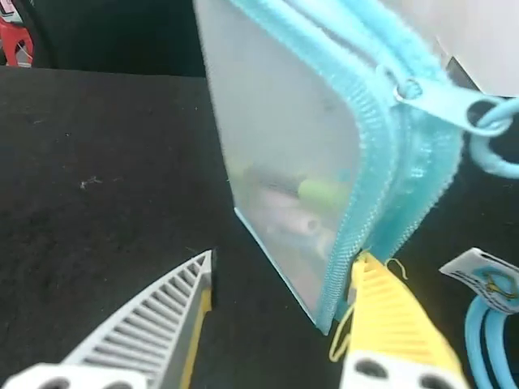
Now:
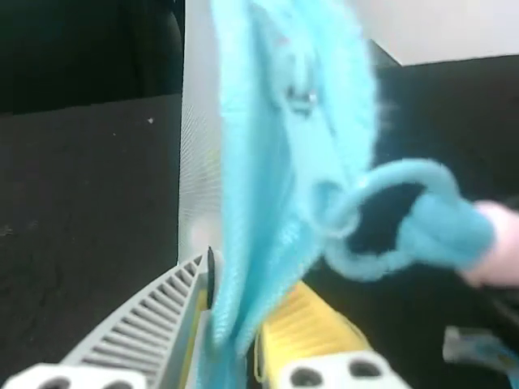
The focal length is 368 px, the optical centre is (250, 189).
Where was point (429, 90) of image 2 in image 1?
[514, 131]
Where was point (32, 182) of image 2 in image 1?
[120, 141]
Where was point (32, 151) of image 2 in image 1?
[123, 113]
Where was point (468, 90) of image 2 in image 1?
out of view
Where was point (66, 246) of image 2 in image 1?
[143, 206]
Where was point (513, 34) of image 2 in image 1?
out of view
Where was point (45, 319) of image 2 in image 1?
[118, 267]
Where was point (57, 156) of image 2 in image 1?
[144, 122]
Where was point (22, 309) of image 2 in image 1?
[99, 253]
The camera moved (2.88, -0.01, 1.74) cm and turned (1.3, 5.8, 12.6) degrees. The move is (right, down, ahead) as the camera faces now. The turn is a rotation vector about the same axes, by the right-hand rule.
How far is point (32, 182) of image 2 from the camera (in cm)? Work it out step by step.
In image 1: (120, 141)
Lens distortion: small
Without the rotation = (120, 141) rotated by (-1.3, -5.8, -12.6) degrees = (70, 182)
Shift in x = 70 − 32 = 38 px
Pixels from centre = 70 − 250 = -180 px
Depth = (focal length × move right − pixels from centre × move ahead) / shift = (368 × 2.88 − (-180) × 1.74) / 38 = (1059.84 − (-313.2)) / 38 = 1373.04 / 38 = 36.1 cm
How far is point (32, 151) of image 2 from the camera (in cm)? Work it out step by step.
In image 1: (123, 113)
Lens distortion: small
Without the rotation = (123, 113) rotated by (-1.3, -5.8, -12.6) degrees = (67, 153)
Shift in x = 67 − 32 = 35 px
Pixels from centre = 67 − 250 = -183 px
Depth = (focal length × move right − pixels from centre × move ahead) / shift = (368 × 2.88 − (-183) × 1.74) / 35 = (1059.84 − (-318.42)) / 35 = 1378.26 / 35 = 39.4 cm
